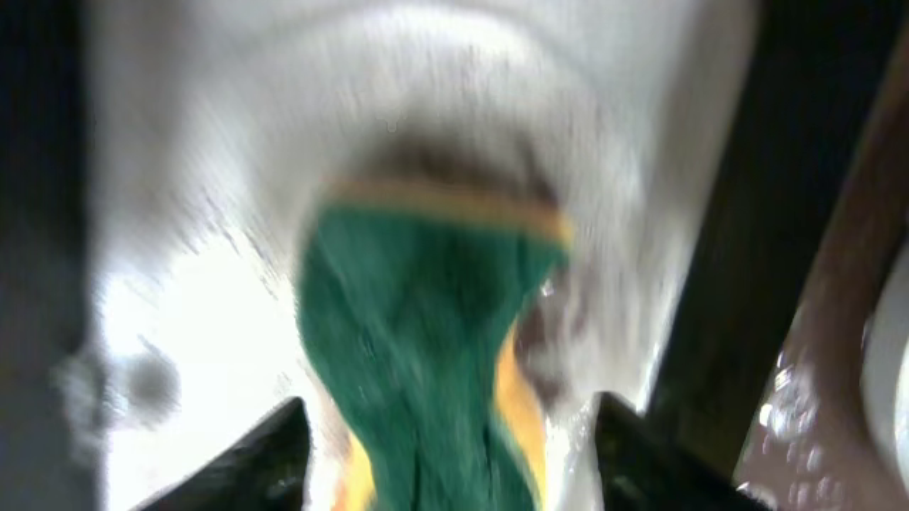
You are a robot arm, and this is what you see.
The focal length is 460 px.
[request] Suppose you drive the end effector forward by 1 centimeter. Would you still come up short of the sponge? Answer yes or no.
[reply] yes
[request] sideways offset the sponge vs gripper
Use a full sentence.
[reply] Compared with the fingertips, the sponge sits off to the side by 0.5 centimeters left.
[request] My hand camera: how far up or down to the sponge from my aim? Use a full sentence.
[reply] To bring the jaws onto the sponge vertically in the wrist view, the gripper should travel 2.4 centimeters up.
